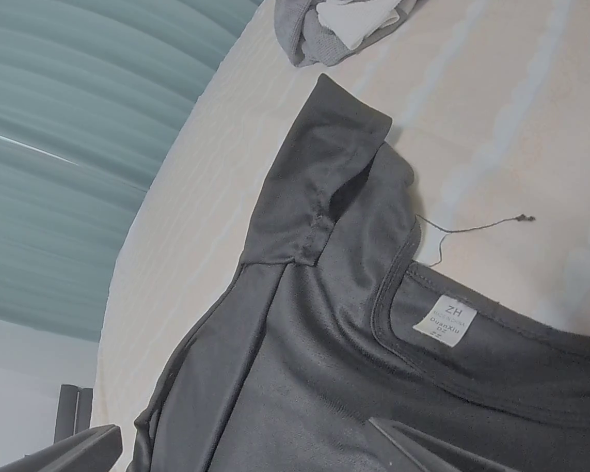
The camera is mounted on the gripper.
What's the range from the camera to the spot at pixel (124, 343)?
around 53.9 cm
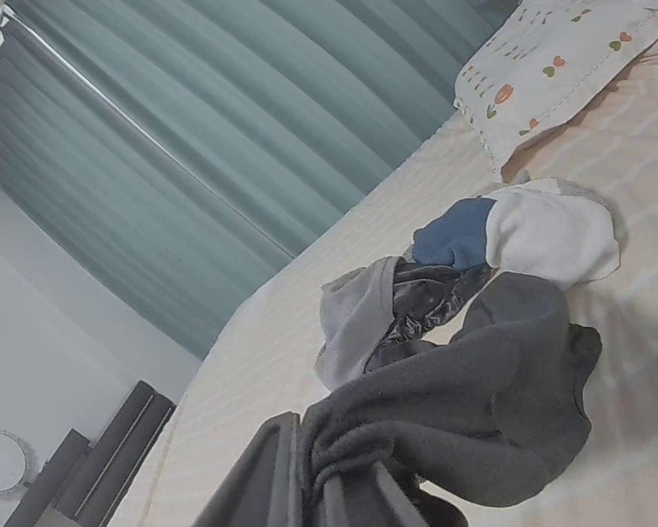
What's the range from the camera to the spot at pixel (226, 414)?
around 96.9 cm
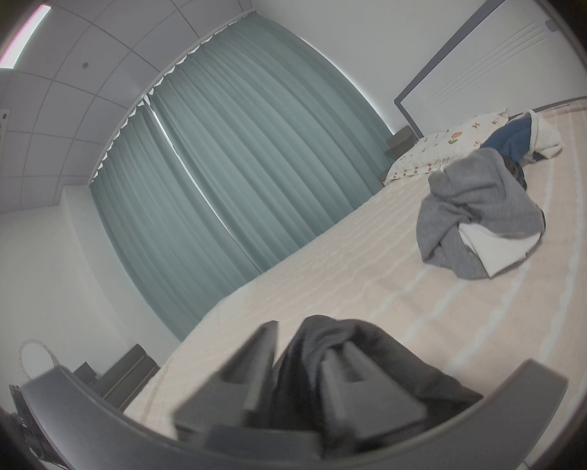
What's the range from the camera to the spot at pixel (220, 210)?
around 141.8 cm
